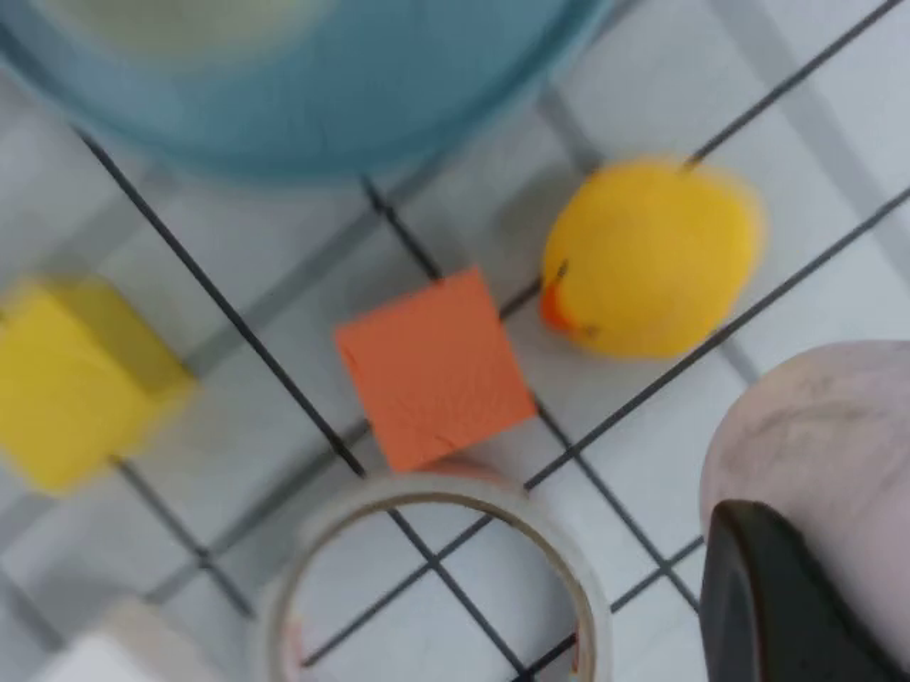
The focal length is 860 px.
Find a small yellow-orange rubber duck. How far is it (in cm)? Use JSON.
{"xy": [651, 252], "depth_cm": 20.3}
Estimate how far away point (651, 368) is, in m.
0.243
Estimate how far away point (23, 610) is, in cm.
25.0
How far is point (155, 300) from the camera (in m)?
0.241
